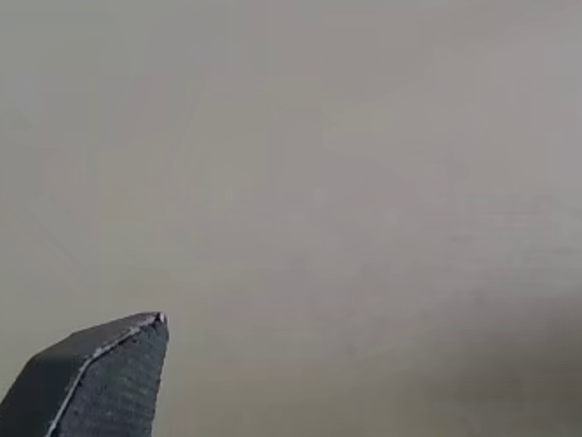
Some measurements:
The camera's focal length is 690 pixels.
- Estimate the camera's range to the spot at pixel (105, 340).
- I'd say 3.3in.
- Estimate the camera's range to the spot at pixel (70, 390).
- I'd say 2.8in.
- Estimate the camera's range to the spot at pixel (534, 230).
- I'd say 11.7in.
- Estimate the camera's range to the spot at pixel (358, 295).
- I'd say 10.1in.
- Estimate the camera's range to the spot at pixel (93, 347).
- I'd say 3.1in.
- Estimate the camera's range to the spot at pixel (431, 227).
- I'd say 11.5in.
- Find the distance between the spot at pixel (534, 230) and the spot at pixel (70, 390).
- Straight line: 10.3in.
